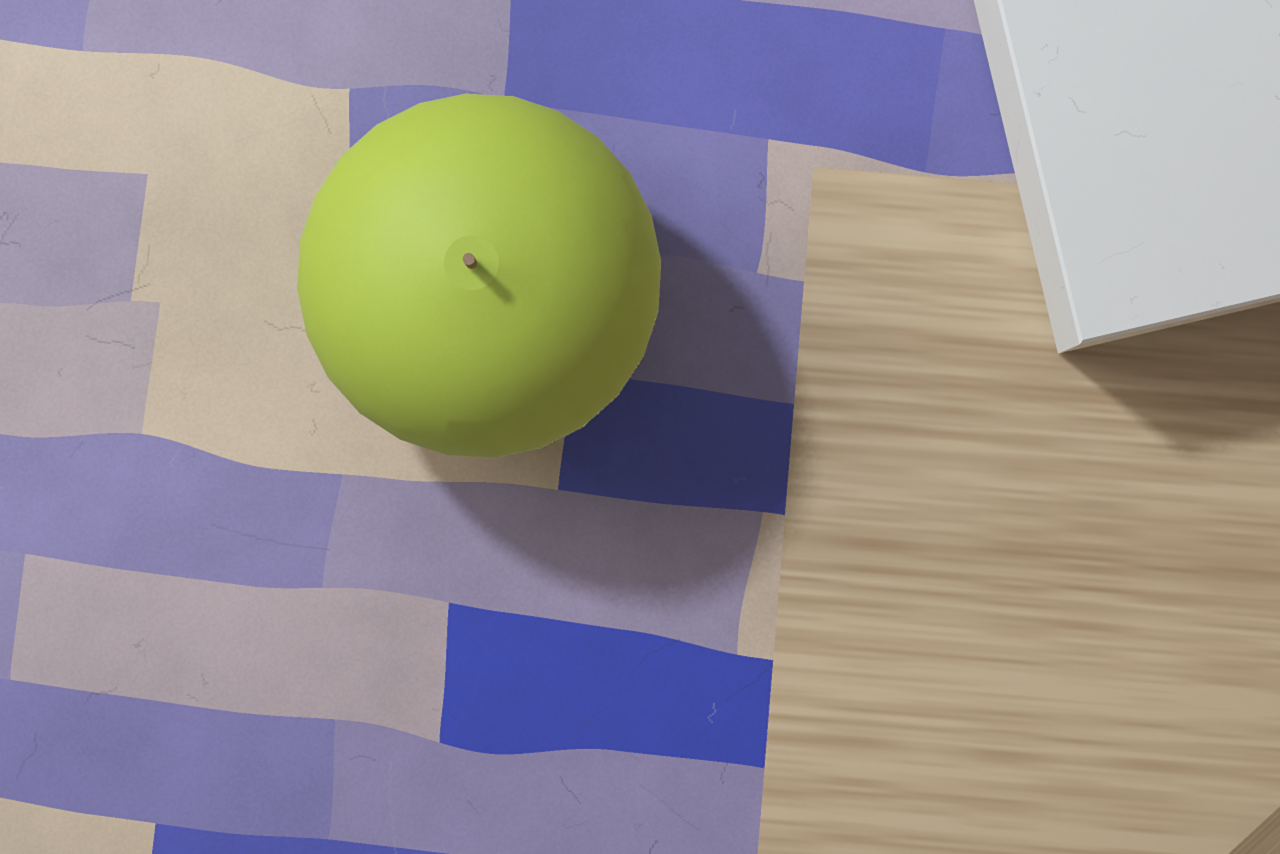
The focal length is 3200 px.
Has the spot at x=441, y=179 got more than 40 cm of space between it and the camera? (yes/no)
yes

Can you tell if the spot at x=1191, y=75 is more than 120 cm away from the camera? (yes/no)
no

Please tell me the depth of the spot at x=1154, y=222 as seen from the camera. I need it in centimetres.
70.2

